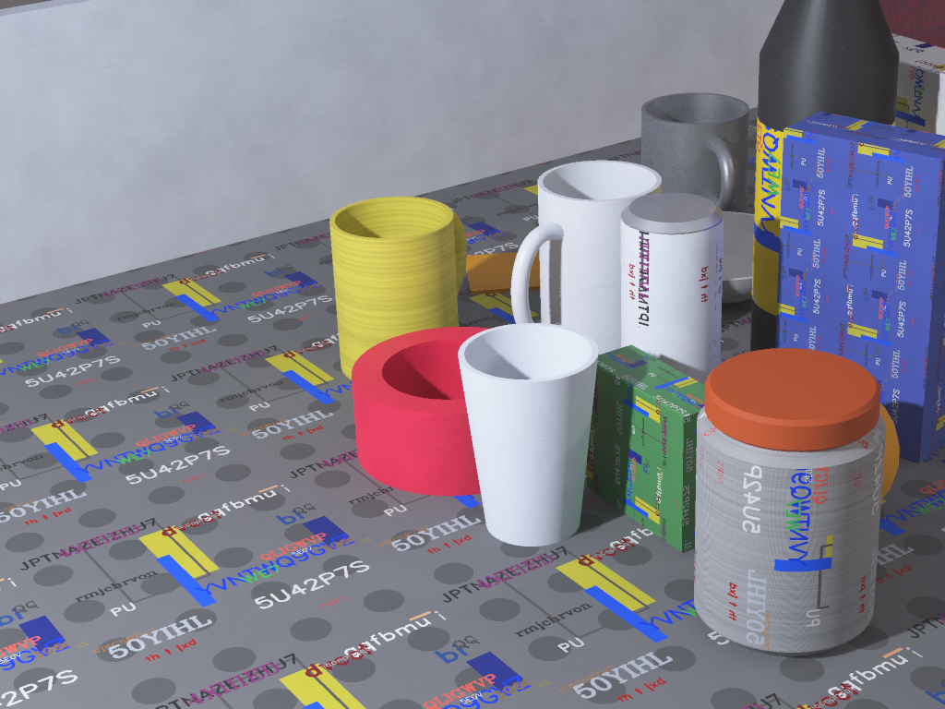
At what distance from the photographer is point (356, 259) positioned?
0.995 meters

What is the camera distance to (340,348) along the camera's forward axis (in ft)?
3.412

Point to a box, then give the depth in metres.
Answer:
(868, 261), 0.894 metres

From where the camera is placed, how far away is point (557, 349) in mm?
865

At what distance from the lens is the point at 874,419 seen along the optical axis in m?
0.731

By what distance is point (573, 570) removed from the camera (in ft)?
2.742

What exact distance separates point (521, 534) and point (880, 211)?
0.244m

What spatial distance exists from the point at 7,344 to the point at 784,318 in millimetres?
492

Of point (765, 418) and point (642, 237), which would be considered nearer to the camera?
point (765, 418)

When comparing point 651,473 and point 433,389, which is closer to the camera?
point 651,473

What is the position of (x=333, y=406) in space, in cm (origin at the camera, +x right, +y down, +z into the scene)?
(-8.0, 3.0, 100.5)

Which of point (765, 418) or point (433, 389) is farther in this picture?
point (433, 389)

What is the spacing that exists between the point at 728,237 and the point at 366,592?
0.460 m

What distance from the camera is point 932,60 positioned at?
0.994m

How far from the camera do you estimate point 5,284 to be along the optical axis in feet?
4.178

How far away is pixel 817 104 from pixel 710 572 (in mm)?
298

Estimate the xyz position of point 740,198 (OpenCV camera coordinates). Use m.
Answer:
(0.193, -0.112, 1.248)

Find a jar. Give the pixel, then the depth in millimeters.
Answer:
[788, 500], 725 millimeters

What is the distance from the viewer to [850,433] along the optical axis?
721mm
